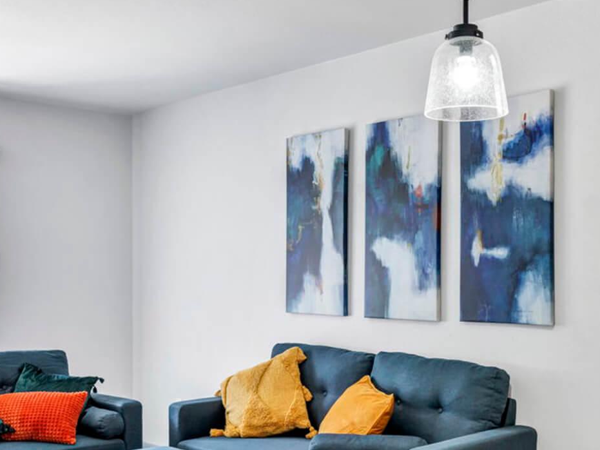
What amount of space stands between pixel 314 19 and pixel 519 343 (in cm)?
177

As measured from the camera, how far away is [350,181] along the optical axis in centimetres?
459

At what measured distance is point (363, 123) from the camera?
456cm

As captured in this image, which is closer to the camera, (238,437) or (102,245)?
(238,437)

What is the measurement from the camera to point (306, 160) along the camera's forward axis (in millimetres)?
4800

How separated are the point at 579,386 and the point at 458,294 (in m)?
0.70

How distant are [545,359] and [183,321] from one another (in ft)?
8.83

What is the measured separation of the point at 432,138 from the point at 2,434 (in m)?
2.61

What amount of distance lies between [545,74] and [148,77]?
236 cm

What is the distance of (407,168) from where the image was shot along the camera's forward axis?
4259 mm

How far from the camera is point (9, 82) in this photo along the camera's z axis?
5.09 metres

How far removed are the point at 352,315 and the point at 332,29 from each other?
1501 mm

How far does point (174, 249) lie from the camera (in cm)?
576

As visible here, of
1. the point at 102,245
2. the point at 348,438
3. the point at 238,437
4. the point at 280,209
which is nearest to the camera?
the point at 348,438

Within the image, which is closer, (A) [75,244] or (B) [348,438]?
(B) [348,438]

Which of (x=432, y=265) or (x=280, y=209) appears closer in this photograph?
(x=432, y=265)

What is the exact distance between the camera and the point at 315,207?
186 inches

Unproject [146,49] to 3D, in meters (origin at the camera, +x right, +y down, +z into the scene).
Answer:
(-0.82, -0.93, 4.42)

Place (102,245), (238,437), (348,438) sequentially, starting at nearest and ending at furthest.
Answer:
(348,438) → (238,437) → (102,245)

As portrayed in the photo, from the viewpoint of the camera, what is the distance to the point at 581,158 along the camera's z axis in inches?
144

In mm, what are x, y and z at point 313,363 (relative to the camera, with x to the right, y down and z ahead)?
(65, 743, 4417)

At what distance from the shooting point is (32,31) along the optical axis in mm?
4040

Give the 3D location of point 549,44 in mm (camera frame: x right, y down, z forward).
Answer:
(1083, -783, 3800)
